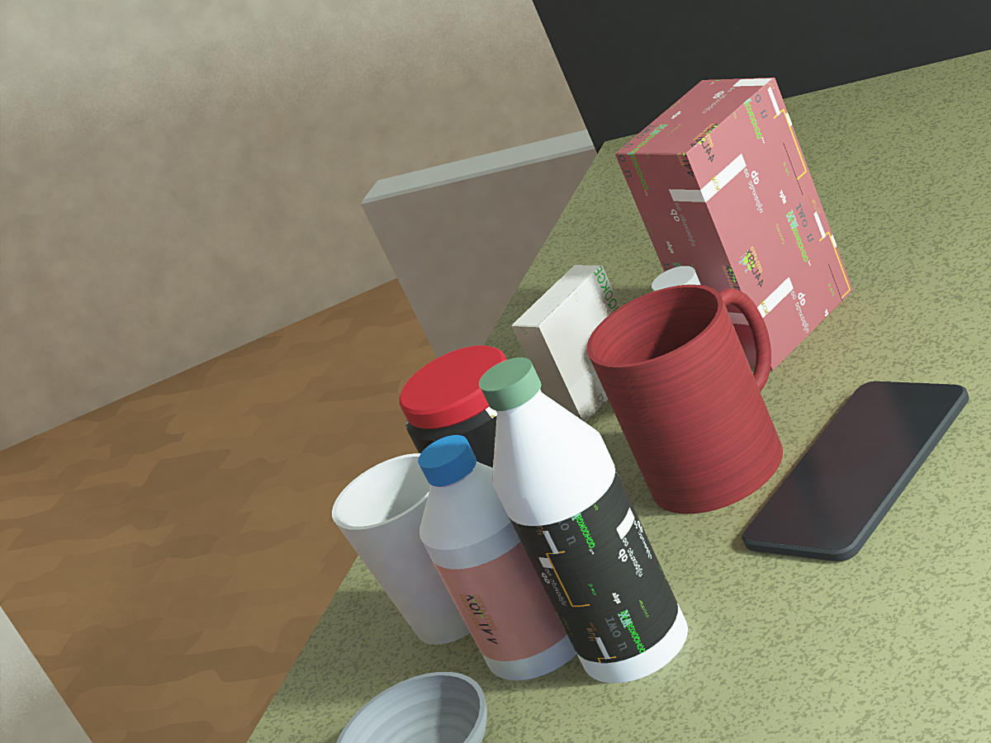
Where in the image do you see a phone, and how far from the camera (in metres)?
[855, 470], 1.087 metres

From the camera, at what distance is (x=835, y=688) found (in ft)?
3.107

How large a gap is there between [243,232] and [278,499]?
74.4 centimetres

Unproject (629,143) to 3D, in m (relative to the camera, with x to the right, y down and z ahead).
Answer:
(0.088, -0.151, 1.216)

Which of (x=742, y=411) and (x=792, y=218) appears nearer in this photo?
(x=742, y=411)

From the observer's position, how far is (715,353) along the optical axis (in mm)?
1089

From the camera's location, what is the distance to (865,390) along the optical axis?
115.6 centimetres

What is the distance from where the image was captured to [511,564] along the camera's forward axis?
102.4cm

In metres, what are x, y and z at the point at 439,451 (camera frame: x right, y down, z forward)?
(-0.031, 0.045, 1.026)

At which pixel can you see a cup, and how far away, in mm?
(399, 545), 1078 mm

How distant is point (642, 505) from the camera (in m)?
1.164

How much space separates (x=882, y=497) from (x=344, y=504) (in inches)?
12.56

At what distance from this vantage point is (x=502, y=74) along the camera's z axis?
3633 millimetres

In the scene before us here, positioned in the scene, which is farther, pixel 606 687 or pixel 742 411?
pixel 742 411

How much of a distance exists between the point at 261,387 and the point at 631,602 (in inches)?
105.09

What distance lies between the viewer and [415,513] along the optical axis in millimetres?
1072

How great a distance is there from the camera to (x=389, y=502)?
3.736ft

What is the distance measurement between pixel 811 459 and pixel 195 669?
1875 millimetres

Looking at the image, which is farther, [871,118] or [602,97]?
[602,97]
